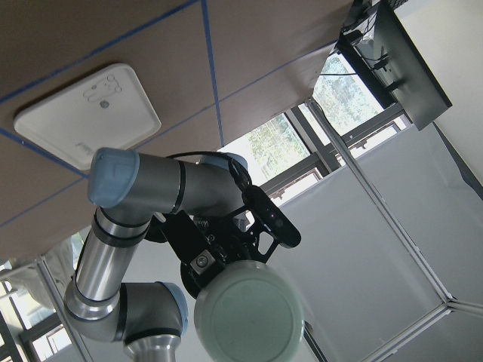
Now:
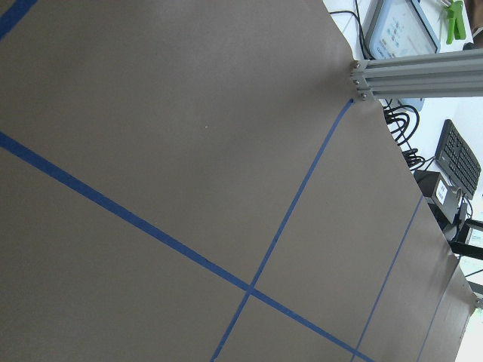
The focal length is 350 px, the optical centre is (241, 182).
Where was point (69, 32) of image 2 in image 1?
out of view
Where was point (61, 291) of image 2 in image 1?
out of view
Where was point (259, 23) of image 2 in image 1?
out of view
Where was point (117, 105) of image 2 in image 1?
out of view
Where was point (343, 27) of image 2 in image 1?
out of view
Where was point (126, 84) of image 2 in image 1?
out of view
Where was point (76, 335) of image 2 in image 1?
out of view
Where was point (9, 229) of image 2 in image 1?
out of view
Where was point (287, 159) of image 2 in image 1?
out of view
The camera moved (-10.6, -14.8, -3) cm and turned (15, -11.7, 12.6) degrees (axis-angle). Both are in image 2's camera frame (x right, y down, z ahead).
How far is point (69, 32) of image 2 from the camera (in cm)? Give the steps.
In image 1: out of view, so can't triangulate
Depth by eye ~ 30.2 cm
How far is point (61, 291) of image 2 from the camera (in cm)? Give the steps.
In image 1: out of view, so can't triangulate
Depth by eye ~ 33.1 cm
